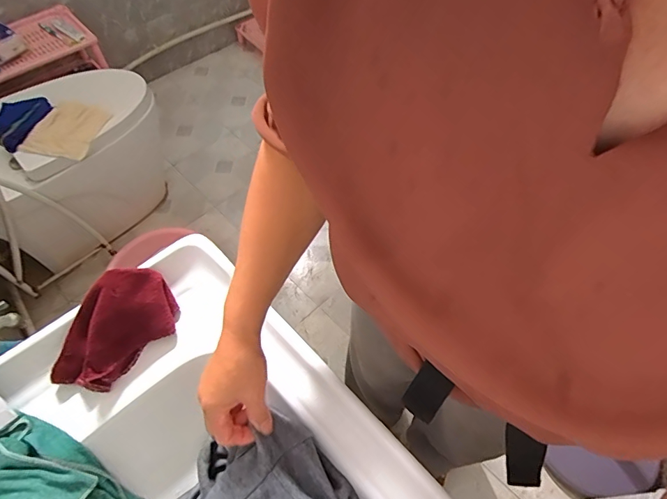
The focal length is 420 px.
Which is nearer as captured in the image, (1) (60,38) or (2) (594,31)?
(2) (594,31)

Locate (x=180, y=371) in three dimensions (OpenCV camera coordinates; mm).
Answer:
(-199, 159, 545)

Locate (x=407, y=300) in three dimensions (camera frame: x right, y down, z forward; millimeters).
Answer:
(43, 29, 242)

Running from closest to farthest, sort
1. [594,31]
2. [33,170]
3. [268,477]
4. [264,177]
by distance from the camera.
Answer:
1. [594,31]
2. [264,177]
3. [268,477]
4. [33,170]

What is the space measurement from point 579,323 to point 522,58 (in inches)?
4.91

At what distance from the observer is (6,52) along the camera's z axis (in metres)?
1.479

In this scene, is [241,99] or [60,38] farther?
[241,99]

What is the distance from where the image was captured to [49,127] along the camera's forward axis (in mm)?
1249

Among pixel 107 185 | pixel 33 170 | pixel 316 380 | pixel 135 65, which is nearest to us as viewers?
pixel 316 380

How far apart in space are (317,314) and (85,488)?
941 mm

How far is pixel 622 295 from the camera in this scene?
0.186 metres

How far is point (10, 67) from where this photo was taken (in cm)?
146.1

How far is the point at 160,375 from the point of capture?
53.7 centimetres

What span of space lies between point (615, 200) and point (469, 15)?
95 millimetres

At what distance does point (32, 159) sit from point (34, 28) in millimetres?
711

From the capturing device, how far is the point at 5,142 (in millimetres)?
1204

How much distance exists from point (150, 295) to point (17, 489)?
24.2cm

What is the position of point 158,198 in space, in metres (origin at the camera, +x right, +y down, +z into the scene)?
(-0.690, -0.203, 1.658)

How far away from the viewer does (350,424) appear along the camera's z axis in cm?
49.8

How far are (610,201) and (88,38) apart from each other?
6.083 ft

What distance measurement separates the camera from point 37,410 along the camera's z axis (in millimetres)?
519

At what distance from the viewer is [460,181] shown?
21.6 cm

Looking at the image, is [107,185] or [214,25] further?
[214,25]
